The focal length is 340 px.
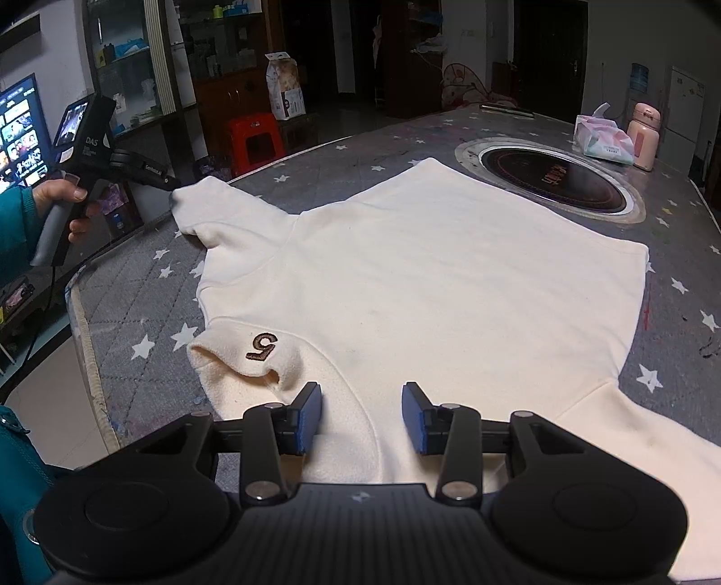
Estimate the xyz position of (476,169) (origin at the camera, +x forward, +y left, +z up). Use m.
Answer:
(0.405, -0.157, 0.192)

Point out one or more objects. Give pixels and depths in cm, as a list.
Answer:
- sleeve (198, 198): 34.9 cm
- star-print table cover (135, 288): 26.0 cm
- cream sweatshirt (428, 279): 23.0 cm

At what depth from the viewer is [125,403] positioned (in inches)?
6.75

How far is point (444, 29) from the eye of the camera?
2.861 m

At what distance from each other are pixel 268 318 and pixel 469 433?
15.7 centimetres

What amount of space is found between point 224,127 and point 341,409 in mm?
2127

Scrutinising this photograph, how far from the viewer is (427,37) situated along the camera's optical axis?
2.895 meters

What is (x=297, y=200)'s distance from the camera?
13.66 inches

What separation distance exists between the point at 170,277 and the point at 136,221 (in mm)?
1599

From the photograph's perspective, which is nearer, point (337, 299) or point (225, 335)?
point (225, 335)

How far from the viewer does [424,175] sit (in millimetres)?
352

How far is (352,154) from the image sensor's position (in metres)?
0.459

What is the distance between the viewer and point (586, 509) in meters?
0.042

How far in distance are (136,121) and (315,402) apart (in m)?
1.785

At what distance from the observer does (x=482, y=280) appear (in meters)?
0.226

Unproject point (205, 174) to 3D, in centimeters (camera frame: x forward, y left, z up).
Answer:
(157.0, 83.7, 74.4)

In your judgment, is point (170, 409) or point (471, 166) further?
point (471, 166)

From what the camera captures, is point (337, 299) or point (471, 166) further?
point (471, 166)
